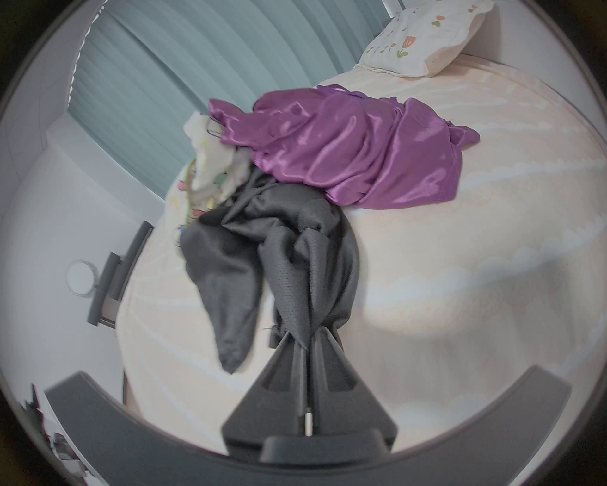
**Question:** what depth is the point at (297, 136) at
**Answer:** 13.4 cm

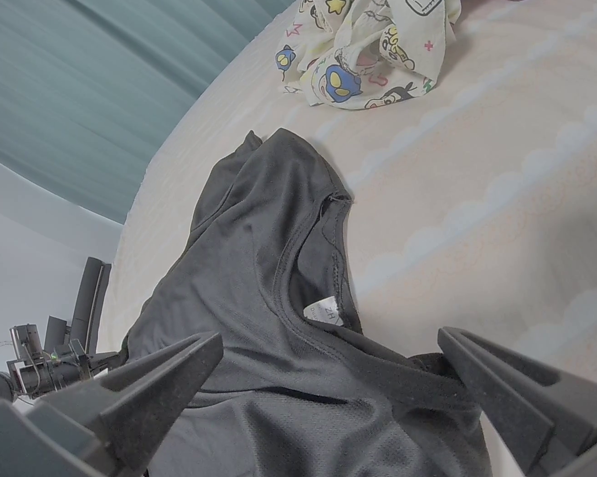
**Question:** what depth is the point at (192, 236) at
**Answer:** 31.7 cm

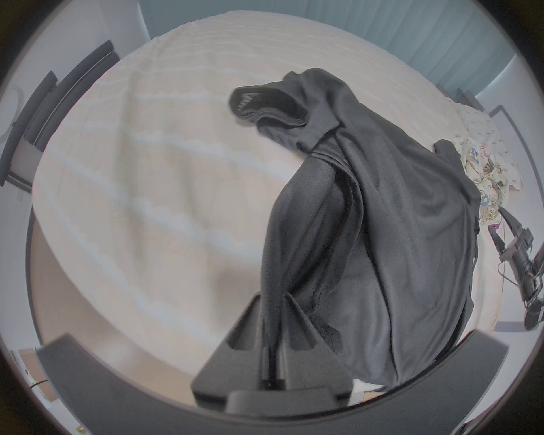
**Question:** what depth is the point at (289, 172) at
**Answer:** 13.1 cm

